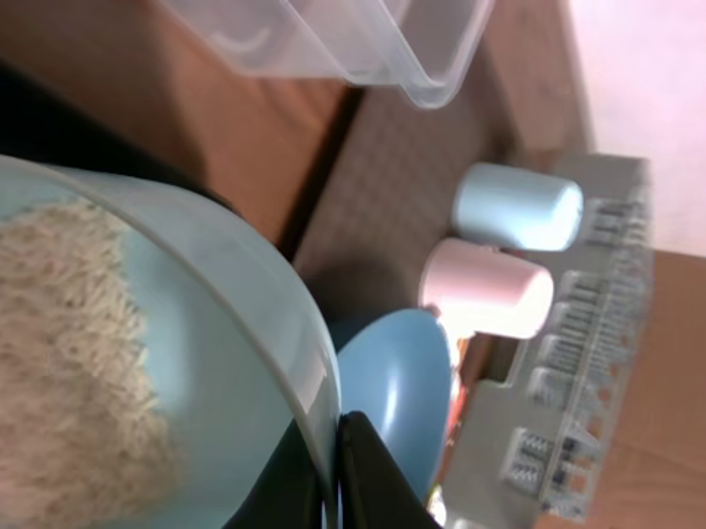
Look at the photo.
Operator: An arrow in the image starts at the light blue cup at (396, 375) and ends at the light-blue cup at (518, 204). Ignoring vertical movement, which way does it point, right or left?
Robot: Right
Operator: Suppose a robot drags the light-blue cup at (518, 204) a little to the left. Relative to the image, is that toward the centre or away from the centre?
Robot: Toward the centre
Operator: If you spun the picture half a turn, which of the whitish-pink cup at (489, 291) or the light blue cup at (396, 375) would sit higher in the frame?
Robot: The light blue cup
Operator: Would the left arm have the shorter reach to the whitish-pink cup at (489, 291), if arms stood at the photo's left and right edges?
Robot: No
